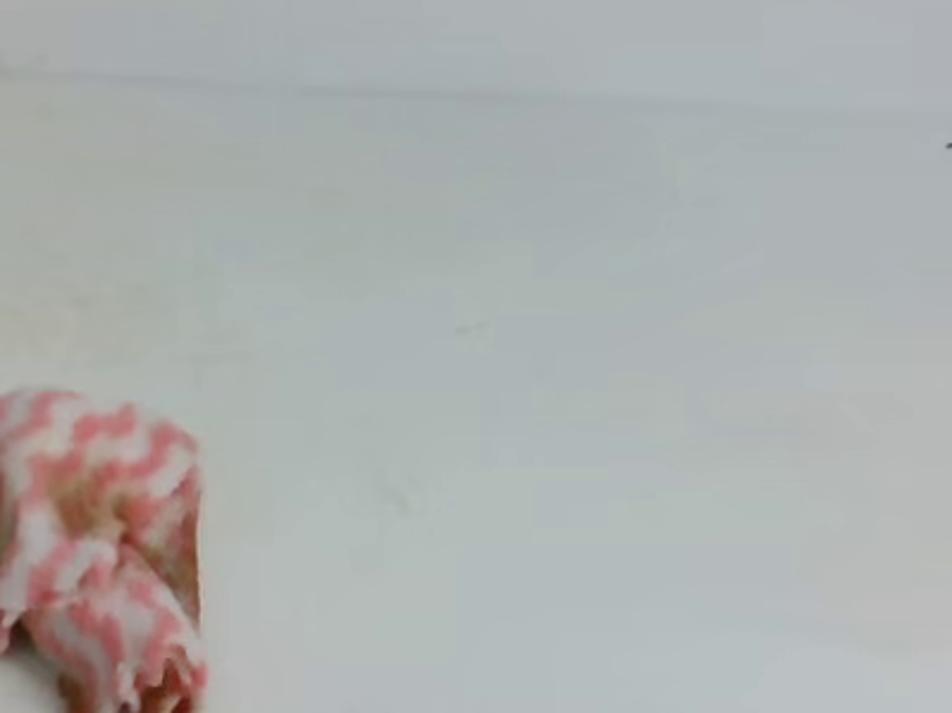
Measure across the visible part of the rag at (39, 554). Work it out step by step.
Physical size: about 7.2 cm
Endpoints: (4, 652), (94, 403)
Apparent size = sqrt((94 - 4)^2 + (652 - 403)^2) = 265 px
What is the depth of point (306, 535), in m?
0.402
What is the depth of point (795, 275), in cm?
52.0
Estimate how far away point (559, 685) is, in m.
0.363
